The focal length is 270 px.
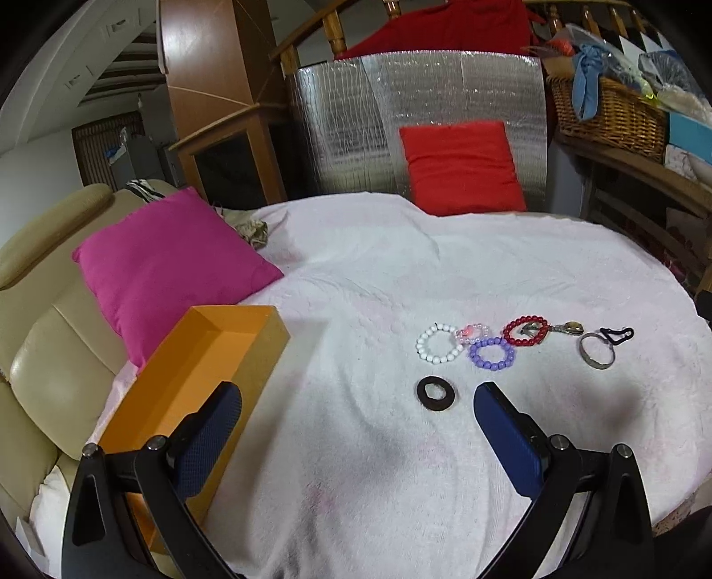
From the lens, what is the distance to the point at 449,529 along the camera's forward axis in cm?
17.3

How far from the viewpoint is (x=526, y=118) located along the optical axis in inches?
27.99

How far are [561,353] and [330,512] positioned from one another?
1.077 feet

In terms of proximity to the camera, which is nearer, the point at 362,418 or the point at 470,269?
the point at 362,418

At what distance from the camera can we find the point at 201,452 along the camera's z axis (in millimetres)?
69

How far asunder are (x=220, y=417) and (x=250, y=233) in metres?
0.621

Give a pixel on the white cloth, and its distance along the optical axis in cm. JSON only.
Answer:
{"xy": [401, 276], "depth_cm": 49.3}

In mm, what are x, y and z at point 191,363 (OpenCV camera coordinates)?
(-281, 98, 403)

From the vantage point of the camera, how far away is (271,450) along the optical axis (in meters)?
0.268

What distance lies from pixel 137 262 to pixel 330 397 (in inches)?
17.59

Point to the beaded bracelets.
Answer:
[481,343]

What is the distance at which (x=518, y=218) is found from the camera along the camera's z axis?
24.83 inches

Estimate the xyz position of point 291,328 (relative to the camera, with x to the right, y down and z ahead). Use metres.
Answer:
(-0.101, 0.035, 0.429)

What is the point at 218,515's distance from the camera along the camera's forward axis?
8.32 inches

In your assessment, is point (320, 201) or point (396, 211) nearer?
point (396, 211)

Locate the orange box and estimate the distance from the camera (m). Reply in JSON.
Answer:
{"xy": [200, 383], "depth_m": 0.362}

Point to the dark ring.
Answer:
(437, 393)

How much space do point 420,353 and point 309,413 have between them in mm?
158

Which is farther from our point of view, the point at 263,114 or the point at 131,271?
the point at 263,114

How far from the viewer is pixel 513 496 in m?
0.176

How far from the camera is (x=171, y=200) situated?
517 mm
